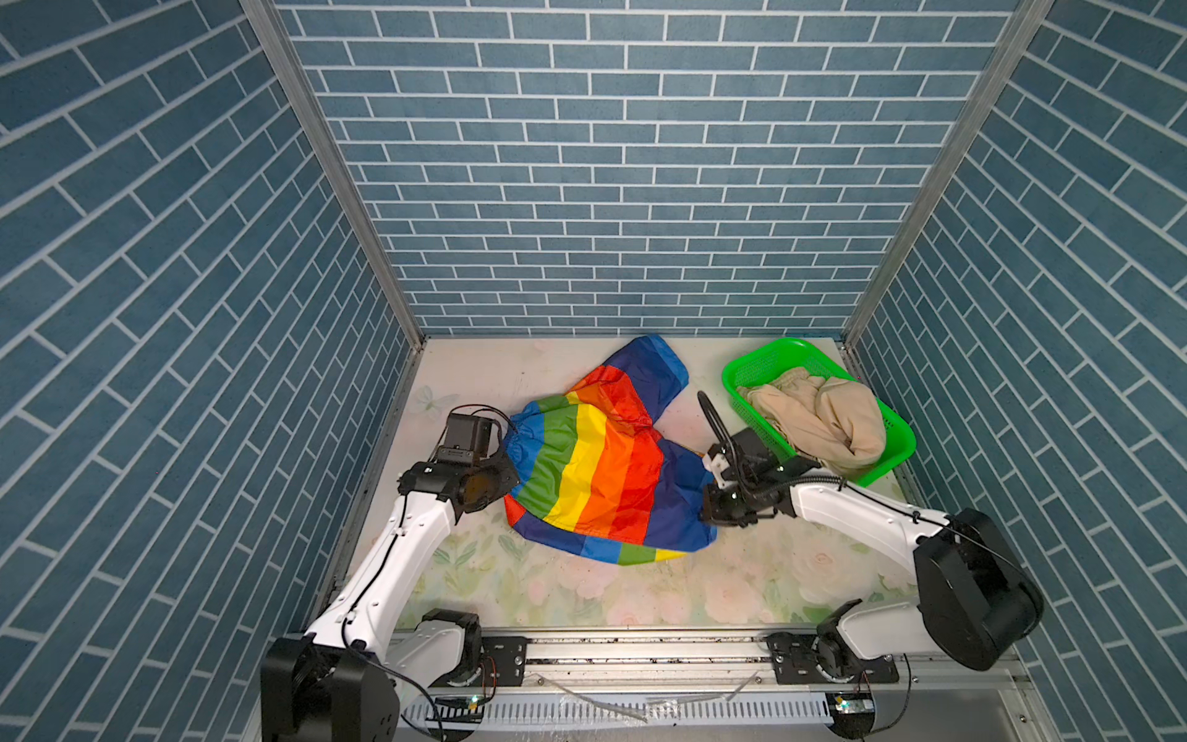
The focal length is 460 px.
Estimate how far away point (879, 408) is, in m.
0.97
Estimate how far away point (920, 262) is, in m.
1.00
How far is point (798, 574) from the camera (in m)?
0.85
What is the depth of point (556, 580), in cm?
84.2
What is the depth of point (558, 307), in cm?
120.7
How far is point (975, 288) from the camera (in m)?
0.85
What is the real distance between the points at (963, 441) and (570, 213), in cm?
91.6
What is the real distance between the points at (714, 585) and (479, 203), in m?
0.91
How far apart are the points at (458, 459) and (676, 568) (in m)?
0.47
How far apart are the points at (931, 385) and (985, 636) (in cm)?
66.8
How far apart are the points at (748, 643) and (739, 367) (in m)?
0.56
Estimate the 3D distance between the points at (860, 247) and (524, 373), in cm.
86.8
